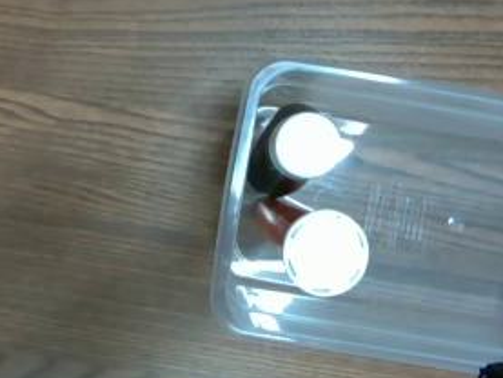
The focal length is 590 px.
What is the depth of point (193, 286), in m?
0.37
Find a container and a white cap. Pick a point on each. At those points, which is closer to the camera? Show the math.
Container: at (440, 182), depth ≈ 38.0 cm
White cap: at (324, 248), depth ≈ 23.4 cm
Comparison: 23.4 < 38.0
Closer: white cap
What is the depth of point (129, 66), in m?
0.37
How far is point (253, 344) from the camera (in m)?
0.38
